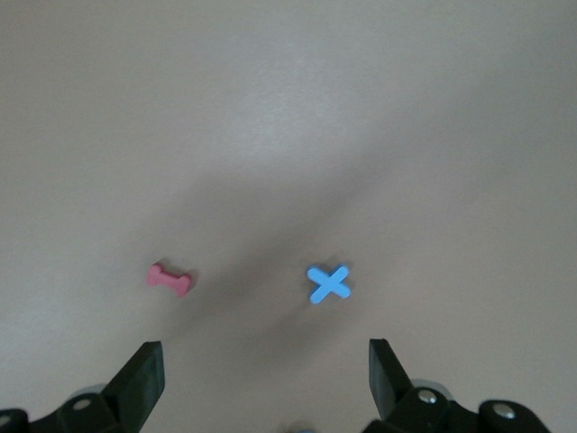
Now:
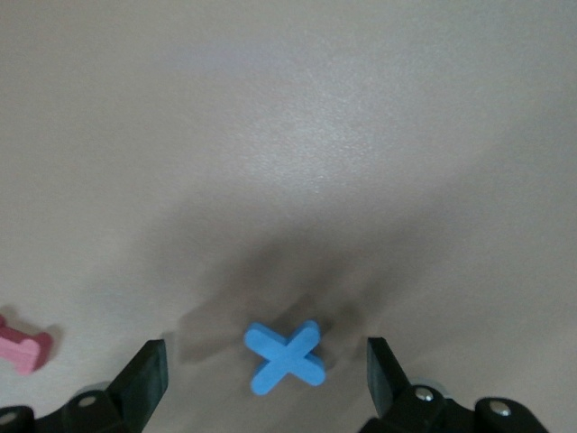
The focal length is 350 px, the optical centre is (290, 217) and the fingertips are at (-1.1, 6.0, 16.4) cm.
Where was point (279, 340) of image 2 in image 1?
[325, 274]
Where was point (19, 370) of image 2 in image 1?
[178, 293]
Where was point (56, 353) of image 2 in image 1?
[194, 285]
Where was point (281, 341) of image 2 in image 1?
[326, 275]
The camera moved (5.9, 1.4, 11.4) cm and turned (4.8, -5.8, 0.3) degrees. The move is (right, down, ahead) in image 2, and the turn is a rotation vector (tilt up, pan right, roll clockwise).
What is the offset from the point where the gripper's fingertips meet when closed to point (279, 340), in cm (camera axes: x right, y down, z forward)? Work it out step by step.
Same point in image 1: (325, 274)
Lens distortion: small
Without the rotation = (325, 274) rotated by (-4.8, 5.8, -0.3) degrees = (363, 305)
Parallax in x = 363 - 279 = 84 px
Pixels from centre = 363 - 290 = 73 px
Depth = (focal length * move right - pixels from centre * move ahead) / parallax = (350 * 5.9 - 73 * 11.4) / 84 = (2065 - 832.2) / 84 = 1232.8 / 84 = 14.7 cm
Right of the camera = (x - centre x) * depth / focal length = (279 - 290) * 14.7 / 350 = -0.5 cm
Down from the camera = (y - centre y) * depth / focal length = (340 - 217) * 14.7 / 350 = 5.2 cm
Offset = (right, down, depth) - fingertips = (-0.5, 5.2, 14.7) - (-1.1, 6.0, 16.4) = (0.6, -0.8, -1.7) cm
If I closed now, would that point be between the fingertips? maybe
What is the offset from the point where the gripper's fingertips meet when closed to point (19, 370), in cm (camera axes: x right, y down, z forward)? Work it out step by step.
Same point in image 1: (178, 293)
Lens distortion: small
Without the rotation = (178, 293) rotated by (-4.8, 5.8, -0.3) degrees = (214, 322)
Parallax in x = 214 - 19 = 195 px
Pixels from centre = 214 - 290 = -76 px
Depth = (focal length * move right - pixels from centre * move ahead) / parallax = (350 * 5.9 - (-76) * 11.4) / 195 = (2065 - (-866.4)) / 195 = 2931.4 / 195 = 15.0 cm
Right of the camera ≈ -11.8 cm
Down from the camera ≈ 6.6 cm
Offset = (right, down, depth) - fingertips = (-11.8, 6.6, 15.0) - (-1.1, 6.0, 16.4) = (-10.7, 0.6, -1.4) cm
If I closed now, would that point be between the fingertips? no
